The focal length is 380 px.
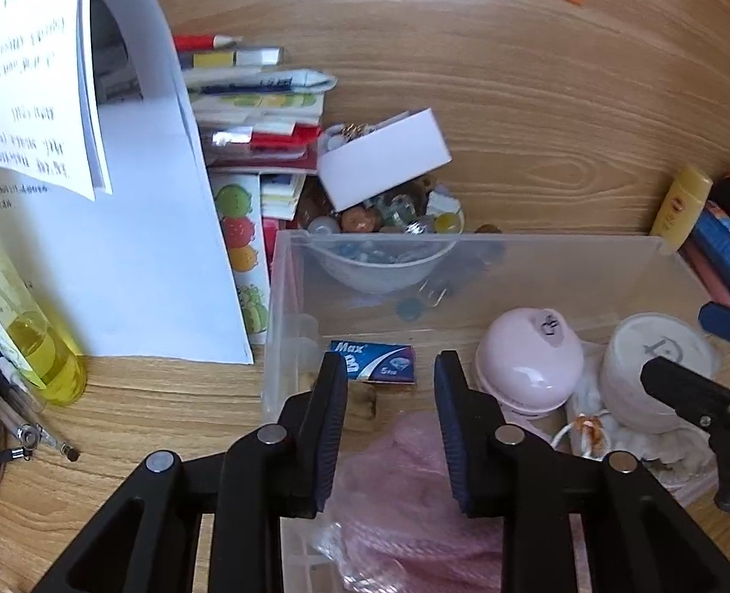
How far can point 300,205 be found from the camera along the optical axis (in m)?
0.209

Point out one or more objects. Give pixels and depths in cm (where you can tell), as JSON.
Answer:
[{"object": "pink bubble-wrap bag", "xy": [393, 492]}, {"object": "pink round case", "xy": [528, 357], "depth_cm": 17.8}, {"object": "round white jar", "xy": [636, 348], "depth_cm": 15.7}, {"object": "clear plastic bin", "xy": [516, 246]}]

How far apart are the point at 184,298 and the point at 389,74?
7.57 inches

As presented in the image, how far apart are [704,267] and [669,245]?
0.548ft

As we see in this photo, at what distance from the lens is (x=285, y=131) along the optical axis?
5.27 inches

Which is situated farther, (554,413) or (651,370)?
(554,413)

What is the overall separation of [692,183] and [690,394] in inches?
11.14

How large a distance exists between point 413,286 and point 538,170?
16.7cm

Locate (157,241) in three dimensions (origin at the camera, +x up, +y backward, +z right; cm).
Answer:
(2.3, -15.2, -9.5)

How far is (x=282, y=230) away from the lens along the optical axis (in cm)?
17.8

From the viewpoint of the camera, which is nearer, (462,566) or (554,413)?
(462,566)

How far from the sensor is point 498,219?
1.038 feet

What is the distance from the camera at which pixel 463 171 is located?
28.3cm

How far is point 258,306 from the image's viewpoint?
207 mm

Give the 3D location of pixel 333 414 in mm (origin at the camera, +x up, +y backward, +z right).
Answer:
(-31, -96, -9)

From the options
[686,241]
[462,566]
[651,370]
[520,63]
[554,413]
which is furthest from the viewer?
[686,241]

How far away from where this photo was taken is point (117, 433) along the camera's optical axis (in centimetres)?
17.3

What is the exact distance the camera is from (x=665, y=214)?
0.295 metres
